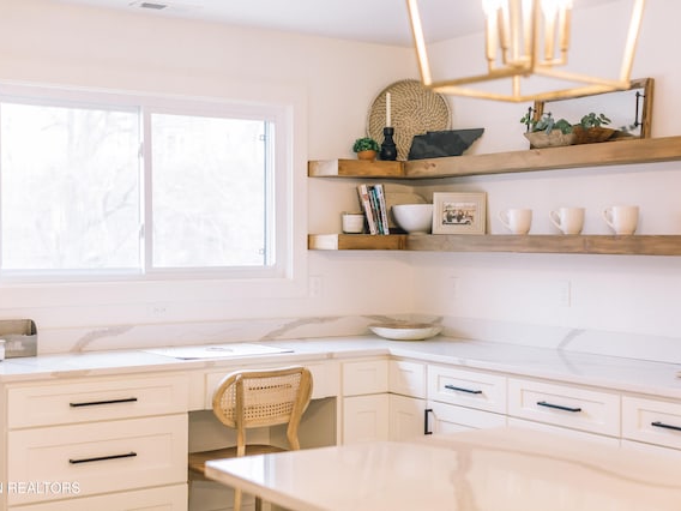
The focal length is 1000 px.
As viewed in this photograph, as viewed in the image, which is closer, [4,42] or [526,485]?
[526,485]

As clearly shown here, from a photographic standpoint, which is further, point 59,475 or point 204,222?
point 204,222

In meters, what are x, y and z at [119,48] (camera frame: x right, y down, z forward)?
(-0.96, -0.90, 4.35)

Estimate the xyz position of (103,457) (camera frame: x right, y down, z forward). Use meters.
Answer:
(-0.88, 0.75, 3.72)

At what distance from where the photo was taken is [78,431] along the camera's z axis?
144 inches

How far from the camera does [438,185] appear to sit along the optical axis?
16.7ft

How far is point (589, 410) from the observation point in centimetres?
358

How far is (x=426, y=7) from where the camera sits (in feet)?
14.1

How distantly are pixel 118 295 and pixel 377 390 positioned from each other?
1.21m

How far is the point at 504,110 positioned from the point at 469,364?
130 centimetres

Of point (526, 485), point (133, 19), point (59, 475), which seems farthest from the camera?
point (133, 19)

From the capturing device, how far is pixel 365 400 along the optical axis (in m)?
4.37

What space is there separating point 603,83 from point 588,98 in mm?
2616

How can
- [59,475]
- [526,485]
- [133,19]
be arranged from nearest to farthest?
1. [526,485]
2. [59,475]
3. [133,19]

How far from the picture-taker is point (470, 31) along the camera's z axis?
4.79 metres

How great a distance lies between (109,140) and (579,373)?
2263mm

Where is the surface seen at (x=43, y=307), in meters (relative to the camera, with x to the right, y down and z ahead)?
(-1.24, 0.22, 4.19)

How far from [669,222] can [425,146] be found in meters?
1.40

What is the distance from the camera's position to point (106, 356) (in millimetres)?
4083

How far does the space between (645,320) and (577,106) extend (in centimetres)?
95

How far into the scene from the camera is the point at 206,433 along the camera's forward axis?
4.51 meters

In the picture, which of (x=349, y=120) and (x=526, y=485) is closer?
(x=526, y=485)

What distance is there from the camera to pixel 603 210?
165 inches
